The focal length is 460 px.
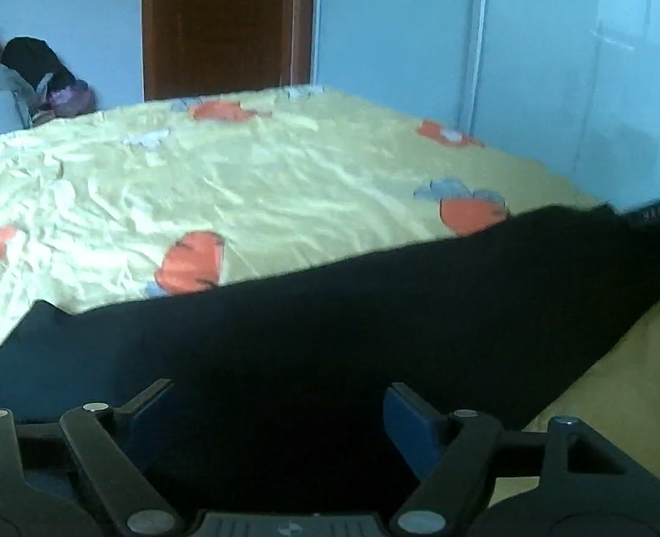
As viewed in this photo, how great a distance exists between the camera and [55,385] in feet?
0.558

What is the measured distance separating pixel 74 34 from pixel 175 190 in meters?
2.145

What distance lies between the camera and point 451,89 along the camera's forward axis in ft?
3.360

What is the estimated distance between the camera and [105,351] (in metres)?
0.193

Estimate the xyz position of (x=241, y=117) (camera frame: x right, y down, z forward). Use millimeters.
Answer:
(-118, -207, 599)

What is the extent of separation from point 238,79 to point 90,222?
93.61 inches

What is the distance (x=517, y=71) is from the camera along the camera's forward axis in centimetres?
84.9

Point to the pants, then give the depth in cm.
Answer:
[294, 311], 23.0 cm

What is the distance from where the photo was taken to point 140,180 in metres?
0.417

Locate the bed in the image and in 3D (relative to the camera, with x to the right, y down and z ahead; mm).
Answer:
(109, 188), at (-208, -78, 400)

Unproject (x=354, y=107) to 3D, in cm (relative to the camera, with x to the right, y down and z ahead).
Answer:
(4.0, -24.5, 67.7)

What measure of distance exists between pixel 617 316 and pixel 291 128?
434 mm

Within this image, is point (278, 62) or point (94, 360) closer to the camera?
point (94, 360)

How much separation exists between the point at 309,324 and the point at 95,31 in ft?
7.860

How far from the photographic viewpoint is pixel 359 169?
1.525 feet

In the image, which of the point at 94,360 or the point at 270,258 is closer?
the point at 94,360

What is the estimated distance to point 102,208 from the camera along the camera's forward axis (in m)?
0.365

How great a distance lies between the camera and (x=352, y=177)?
0.447 m
